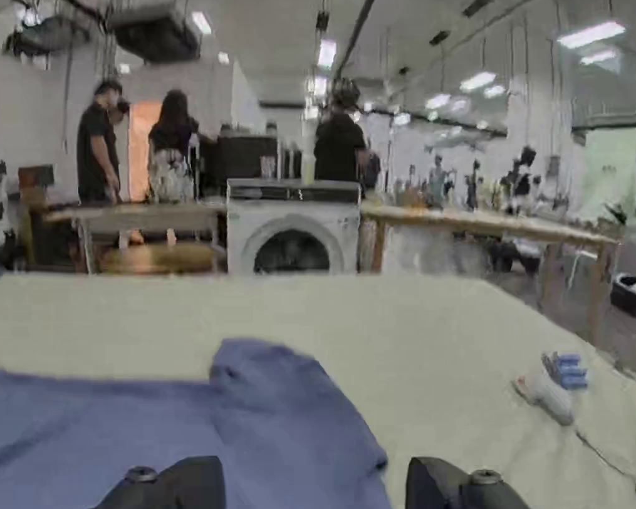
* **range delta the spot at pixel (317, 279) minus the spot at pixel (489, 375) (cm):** 54.2
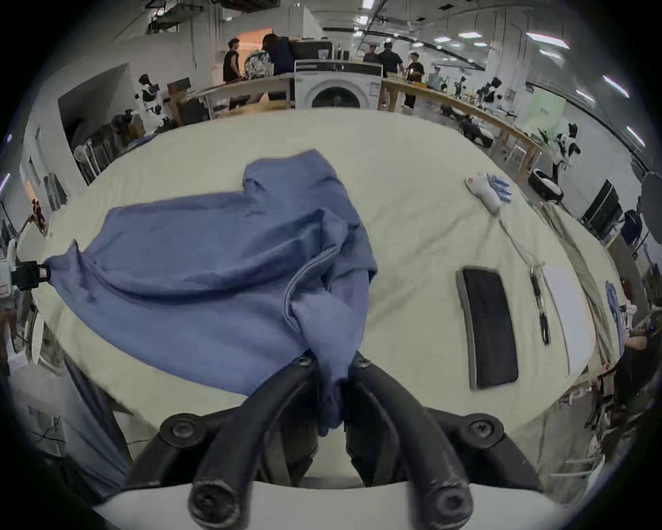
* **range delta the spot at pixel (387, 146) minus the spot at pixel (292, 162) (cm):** 12.2
